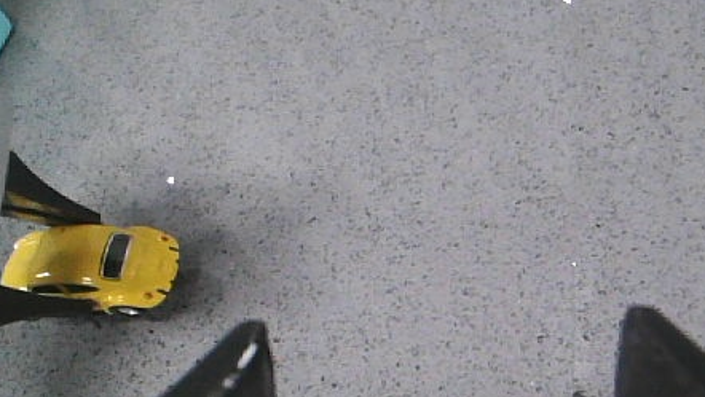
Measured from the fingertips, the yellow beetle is 32.4 centimeters away.
